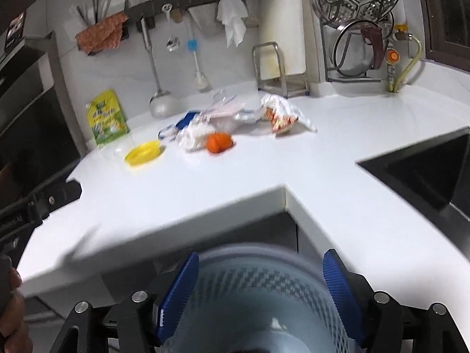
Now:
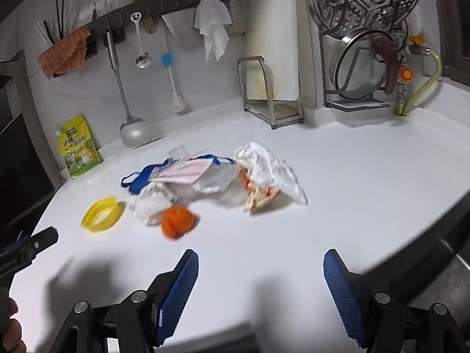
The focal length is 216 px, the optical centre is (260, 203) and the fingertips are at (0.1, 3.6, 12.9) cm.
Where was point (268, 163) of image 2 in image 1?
[287, 106]
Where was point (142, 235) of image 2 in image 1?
[187, 158]
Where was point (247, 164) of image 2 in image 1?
[272, 106]
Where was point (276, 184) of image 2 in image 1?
[294, 115]
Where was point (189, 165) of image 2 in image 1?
[229, 104]
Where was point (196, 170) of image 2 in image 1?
[235, 106]
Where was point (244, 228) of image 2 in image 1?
[272, 147]
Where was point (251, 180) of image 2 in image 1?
[276, 113]
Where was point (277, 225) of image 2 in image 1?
[297, 144]
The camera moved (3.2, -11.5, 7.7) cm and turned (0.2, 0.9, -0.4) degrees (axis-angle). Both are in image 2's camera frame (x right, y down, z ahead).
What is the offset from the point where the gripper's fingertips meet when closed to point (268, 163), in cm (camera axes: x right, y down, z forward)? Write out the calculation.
Same point in image 1: (287, 106)
Lens distortion: too large to triangulate
Depth by eye ≈ 26.9 cm
Right of the camera = (x − centre x) × depth ÷ focal length = (268 − 260) × 26.9 ÷ 216 = 1.0 cm
Down from the camera = (y − centre y) × depth ÷ focal length = (163 − 203) × 26.9 ÷ 216 = -5.0 cm
Offset = (right, down, depth) − fingertips = (1.0, -5.0, 26.9) − (0.1, 3.6, 12.9) = (0.9, -8.6, 14.0) cm
Between the fingers? no
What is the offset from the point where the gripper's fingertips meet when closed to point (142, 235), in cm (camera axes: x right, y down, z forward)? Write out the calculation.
Same point in image 1: (187, 158)
Lens distortion: too large to triangulate
Depth by eye ≈ 25.2 cm
Right of the camera ≈ -15.7 cm
Down from the camera ≈ 4.2 cm
Offset = (right, down, depth) − fingertips = (-15.7, 4.2, 25.2) − (0.1, 3.6, 12.9) = (-15.8, 0.6, 12.3) cm
Between the fingers? no
